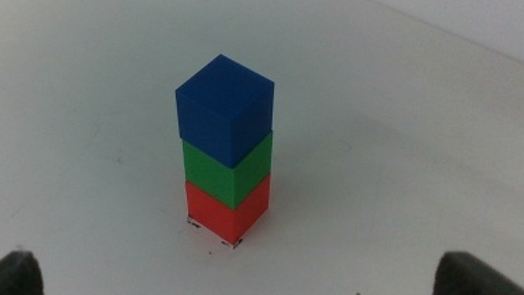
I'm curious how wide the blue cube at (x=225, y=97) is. It measures about 7.2 centimeters.
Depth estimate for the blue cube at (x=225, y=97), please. Maybe 43.0 centimeters.
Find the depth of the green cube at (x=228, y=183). I'd estimate 46.7 centimeters.
